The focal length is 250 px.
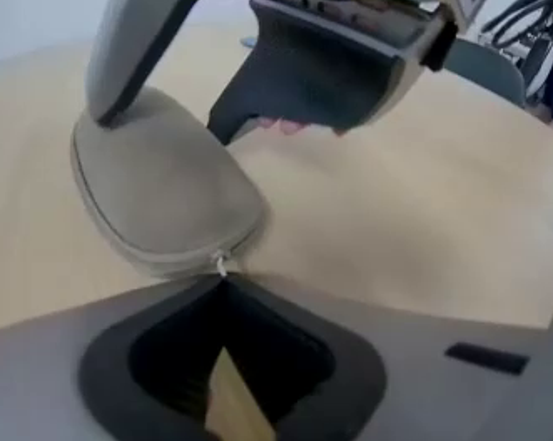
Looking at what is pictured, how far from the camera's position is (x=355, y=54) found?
99 mm

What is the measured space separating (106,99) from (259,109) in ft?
0.275

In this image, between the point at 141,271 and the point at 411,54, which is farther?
the point at 141,271

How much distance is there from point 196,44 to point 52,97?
306mm

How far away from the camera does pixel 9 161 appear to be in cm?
14.5

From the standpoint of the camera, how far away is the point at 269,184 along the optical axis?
0.569 feet

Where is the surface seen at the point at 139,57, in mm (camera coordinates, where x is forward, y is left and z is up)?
(84, 59, 71)

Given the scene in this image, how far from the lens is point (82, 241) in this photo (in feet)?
0.397

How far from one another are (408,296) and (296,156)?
123 mm

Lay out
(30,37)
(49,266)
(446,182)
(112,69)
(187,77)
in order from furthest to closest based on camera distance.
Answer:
(30,37)
(187,77)
(446,182)
(49,266)
(112,69)

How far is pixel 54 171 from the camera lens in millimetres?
148

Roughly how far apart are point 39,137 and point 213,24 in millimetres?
620

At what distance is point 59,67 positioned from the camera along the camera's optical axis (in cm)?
30.0

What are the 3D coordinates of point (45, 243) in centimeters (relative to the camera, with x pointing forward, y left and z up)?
(11.4, 13.3, -2.1)

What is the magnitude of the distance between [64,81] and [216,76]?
25.4cm

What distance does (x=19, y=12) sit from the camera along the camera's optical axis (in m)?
0.307

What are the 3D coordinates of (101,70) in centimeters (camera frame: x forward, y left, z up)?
(8.3, 8.0, 6.7)

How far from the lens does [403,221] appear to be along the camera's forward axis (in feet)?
0.550

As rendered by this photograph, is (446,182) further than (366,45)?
Yes

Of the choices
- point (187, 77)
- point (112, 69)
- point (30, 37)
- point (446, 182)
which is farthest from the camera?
point (30, 37)

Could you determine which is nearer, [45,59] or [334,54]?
[334,54]

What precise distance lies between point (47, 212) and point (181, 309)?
139 mm

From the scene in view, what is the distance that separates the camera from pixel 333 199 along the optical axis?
17.2 cm
